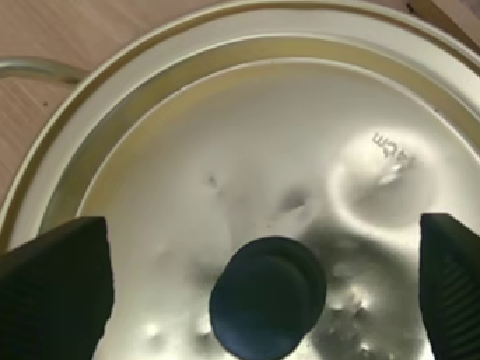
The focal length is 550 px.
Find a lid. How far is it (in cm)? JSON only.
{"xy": [314, 121], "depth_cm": 16.0}
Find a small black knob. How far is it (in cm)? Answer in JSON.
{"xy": [266, 300], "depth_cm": 12.3}
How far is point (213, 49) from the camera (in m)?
0.164
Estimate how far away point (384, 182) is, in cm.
15.4
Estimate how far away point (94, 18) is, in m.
0.249
